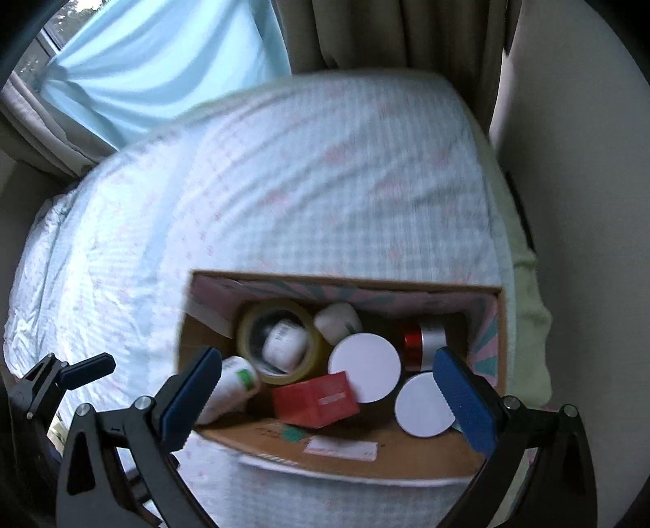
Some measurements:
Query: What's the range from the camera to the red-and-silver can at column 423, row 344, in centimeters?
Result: I'd say 21.1 cm.
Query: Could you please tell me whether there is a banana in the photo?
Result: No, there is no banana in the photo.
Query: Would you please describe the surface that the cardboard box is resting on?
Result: The box is resting on a light blue and white checked fabric, which looks like bedding.
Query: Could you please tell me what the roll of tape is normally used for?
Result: A roll of tape is normally used for sticking things together or sealing packages.
